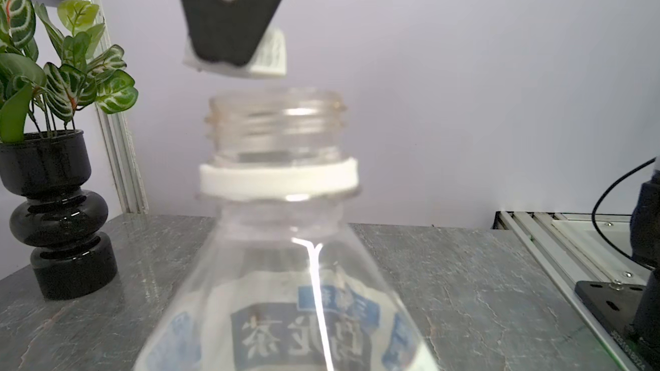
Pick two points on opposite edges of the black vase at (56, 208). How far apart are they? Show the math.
True span ≈ 18.1 cm
Edge pixels: (38, 133), (78, 296)
Span in pixels = sqrt((78 - 38)^2 + (296 - 133)^2) = 168 px
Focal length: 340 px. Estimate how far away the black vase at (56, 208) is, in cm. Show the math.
Depth = focal length * true span / span in pixels = 340 * 18.1 / 168 = 36.6 cm
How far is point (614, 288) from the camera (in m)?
0.353
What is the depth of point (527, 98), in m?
0.513
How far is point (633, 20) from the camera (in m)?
0.457
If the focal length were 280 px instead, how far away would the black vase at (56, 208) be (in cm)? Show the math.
Depth = focal length * true span / span in pixels = 280 * 18.1 / 168 = 30.2 cm
